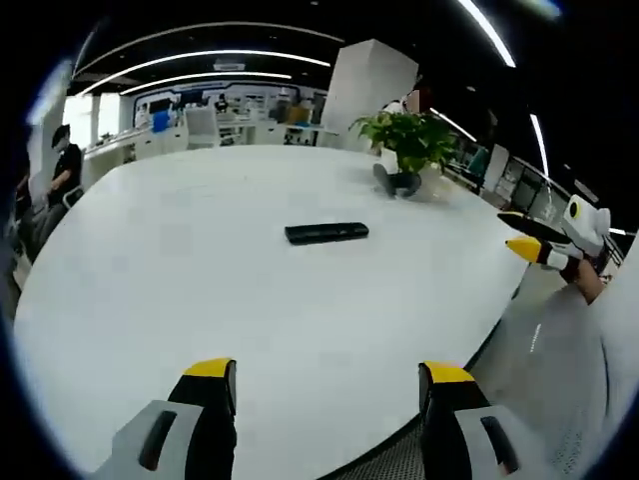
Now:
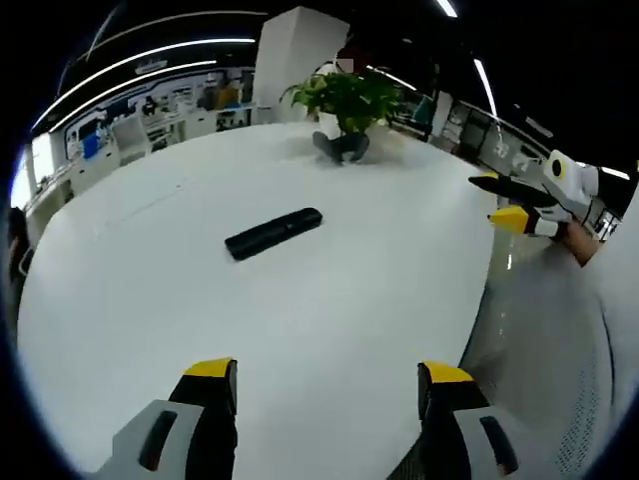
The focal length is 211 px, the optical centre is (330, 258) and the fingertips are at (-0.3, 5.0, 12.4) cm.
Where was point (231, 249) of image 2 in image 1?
[288, 235]
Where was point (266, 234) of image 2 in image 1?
[320, 232]
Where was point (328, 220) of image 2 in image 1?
[374, 236]
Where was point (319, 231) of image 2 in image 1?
[365, 243]
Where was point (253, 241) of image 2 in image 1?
[310, 234]
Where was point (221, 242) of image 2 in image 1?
[279, 229]
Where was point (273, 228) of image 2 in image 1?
[326, 229]
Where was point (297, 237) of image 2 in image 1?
[345, 242]
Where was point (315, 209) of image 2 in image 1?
[363, 225]
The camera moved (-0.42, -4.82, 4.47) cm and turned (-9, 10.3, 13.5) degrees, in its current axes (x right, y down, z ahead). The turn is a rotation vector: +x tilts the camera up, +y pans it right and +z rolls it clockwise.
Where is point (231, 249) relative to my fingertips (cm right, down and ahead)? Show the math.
Same point in image 1: (288, 235)
Lens distortion: small
With the camera's turn undone = (288, 235) rotated by (9, -10.3, -13.5) degrees = (236, 215)
Disparity in y = 215 − 249 = -34 px
Pixels from centre = 215 − 258 = -43 px
Depth = (focal length × move down − pixels from centre × move ahead) ÷ disparity = (211 × (-4.82) − (-43) × 4.47) ÷ (-34) = (-1017.02 − (-192.21)) ÷ (-34) = -824.81 ÷ (-34) = 24.3 cm
Right of the camera ≈ -12.4 cm
Down from the camera ≈ -1.2 cm
Offset = (right, down, depth) − fingertips = (-12.4, -1.2, 24.3) − (-0.3, 5.0, 12.4) = (-12.1, -6.2, 11.9) cm
Between the fingers? no
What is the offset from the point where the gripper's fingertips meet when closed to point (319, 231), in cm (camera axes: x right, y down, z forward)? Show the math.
Same point in image 1: (365, 243)
Lens distortion: small
With the camera's turn undone = (365, 243) rotated by (9, -10.3, -13.5) degrees = (319, 206)
Disparity in y = 206 − 231 = -25 px
Pixels from centre = 206 − 258 = -52 px
Depth = (focal length × move down − pixels from centre × move ahead) ÷ disparity = (211 × (-4.82) − (-52) × 4.47) ÷ (-25) = (-1017.02 − (-232.44)) ÷ (-25) = -784.58 ÷ (-25) = 31.4 cm
Right of the camera = (x − centre x) × depth ÷ focal length = (319 − 330) × 31.4 ÷ 211 = -1.6 cm
Down from the camera = (y − centre y) × depth ÷ focal length = (231 − 258) × 31.4 ÷ 211 = -4.0 cm
Offset = (right, down, depth) − fingertips = (-1.6, -4.0, 31.4) − (-0.3, 5.0, 12.4) = (-1.3, -9.0, 19.0) cm
Between the fingers? no
